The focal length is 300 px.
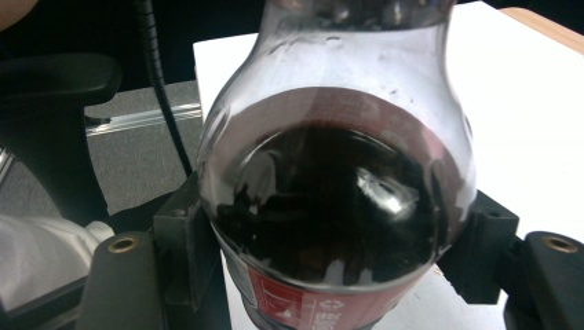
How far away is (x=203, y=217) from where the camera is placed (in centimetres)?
7.7

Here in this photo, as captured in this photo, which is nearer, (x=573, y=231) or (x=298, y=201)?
(x=298, y=201)

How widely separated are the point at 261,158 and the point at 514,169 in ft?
0.961

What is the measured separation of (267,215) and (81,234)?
11.92 inches

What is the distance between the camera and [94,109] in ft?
4.567

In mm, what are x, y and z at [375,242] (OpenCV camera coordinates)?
(17, 16, 61)

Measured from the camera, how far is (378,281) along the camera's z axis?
0.062 metres

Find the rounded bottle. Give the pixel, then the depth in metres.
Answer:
[334, 206], 0.060 metres

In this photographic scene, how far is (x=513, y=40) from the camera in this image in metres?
0.422

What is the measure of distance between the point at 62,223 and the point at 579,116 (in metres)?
0.539

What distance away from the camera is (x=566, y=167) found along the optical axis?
268 millimetres

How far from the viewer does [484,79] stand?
363mm

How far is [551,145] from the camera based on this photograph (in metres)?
0.286

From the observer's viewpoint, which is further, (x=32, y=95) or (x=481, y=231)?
(x=32, y=95)

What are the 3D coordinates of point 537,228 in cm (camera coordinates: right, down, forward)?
(19.0, 5.0, 22.9)

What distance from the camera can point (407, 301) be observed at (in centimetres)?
19.8

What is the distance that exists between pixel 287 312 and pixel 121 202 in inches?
44.70

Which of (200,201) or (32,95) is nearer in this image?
(200,201)
